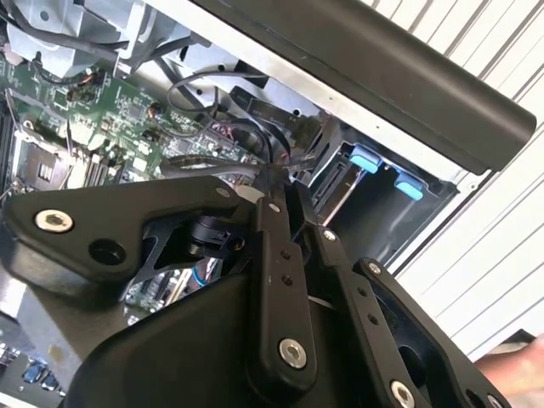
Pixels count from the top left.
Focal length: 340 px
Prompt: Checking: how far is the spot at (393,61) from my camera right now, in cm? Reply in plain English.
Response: From the viewpoint of this photo, the spot at (393,61) is 15.5 centimeters away.

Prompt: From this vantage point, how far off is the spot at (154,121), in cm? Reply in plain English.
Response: The spot at (154,121) sits 34.4 centimeters from the camera.

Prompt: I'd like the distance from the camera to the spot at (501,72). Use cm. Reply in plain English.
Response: From the viewpoint of this photo, the spot at (501,72) is 29.6 centimeters away.

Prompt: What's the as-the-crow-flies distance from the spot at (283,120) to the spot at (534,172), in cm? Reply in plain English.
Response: A string stretched from the spot at (283,120) to the spot at (534,172) would measure 31.2 centimeters.

